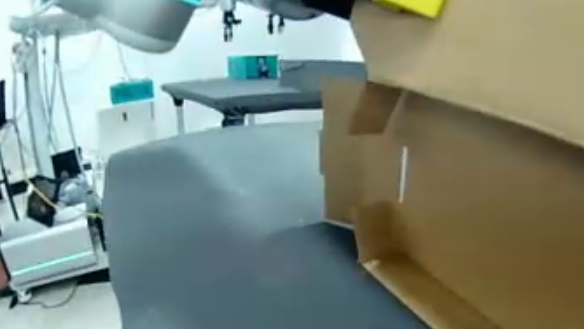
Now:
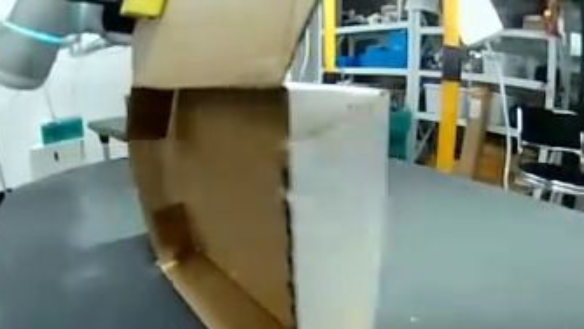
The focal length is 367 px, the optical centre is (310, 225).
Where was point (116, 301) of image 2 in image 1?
[327, 301]
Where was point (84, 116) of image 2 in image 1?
[156, 78]
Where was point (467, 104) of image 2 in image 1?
hidden
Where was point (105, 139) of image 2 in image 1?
[180, 101]
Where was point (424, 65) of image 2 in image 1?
hidden
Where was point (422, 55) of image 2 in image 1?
hidden
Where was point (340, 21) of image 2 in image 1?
out of view
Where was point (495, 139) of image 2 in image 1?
hidden
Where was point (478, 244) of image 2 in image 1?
out of view
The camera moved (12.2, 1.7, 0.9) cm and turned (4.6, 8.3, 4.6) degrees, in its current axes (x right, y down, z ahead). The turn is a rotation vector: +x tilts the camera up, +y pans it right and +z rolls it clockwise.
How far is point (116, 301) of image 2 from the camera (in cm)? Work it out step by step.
Same point in image 1: (327, 301)
Lens distortion: too large to triangulate
Estimated depth ≈ 23.6 cm
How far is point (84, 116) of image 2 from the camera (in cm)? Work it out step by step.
Same point in image 1: (156, 78)
Lens distortion: too large to triangulate
Estimated depth ≈ 243.0 cm
